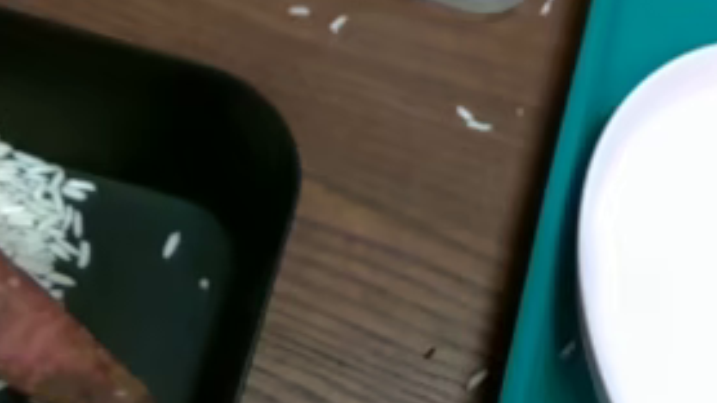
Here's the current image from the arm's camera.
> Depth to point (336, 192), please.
0.222m
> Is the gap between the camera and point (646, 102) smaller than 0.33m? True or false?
True
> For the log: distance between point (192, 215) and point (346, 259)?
0.038m
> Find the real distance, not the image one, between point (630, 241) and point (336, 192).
0.079m
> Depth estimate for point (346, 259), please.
0.213m
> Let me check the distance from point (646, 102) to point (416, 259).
0.078m
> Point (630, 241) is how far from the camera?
0.218m
